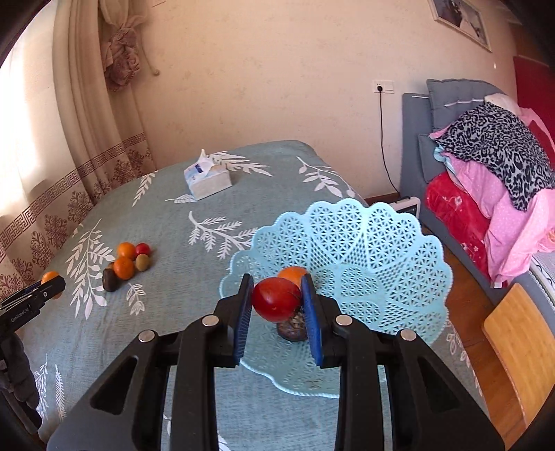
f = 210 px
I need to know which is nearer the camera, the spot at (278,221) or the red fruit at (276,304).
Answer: The red fruit at (276,304).
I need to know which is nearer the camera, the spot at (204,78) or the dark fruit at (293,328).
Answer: The dark fruit at (293,328).
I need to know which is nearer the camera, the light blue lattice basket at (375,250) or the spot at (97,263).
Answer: The light blue lattice basket at (375,250).
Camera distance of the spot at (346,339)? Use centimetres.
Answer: 6.7 cm.
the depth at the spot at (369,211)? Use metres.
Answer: 0.239 m.
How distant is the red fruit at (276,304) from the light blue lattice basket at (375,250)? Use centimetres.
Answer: 17.2 cm.
